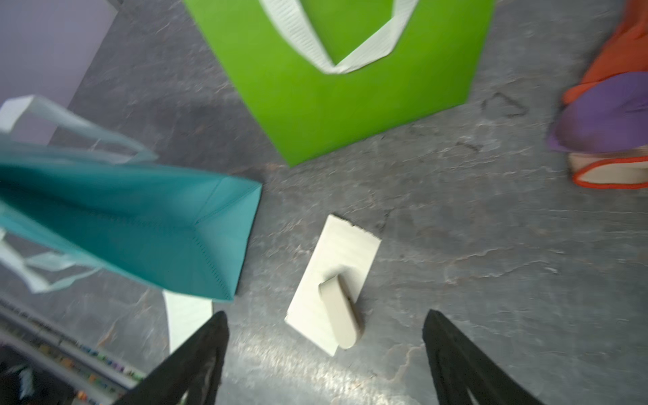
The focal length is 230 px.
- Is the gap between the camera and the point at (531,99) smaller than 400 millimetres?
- Yes.
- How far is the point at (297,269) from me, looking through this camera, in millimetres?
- The point at (297,269) has a depth from the camera of 290 millimetres.
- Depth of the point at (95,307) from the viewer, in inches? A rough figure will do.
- Relative to the camera, the point at (95,307) sits at a depth of 14 inches.
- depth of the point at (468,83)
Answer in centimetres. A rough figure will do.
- The range from the camera to the point at (468,83) is 26 centimetres.
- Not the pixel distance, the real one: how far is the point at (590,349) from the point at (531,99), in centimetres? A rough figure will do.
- The straight-line distance between the point at (590,349) and the point at (531,99) is 25 centimetres.
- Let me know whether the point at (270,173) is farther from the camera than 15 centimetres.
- Yes.
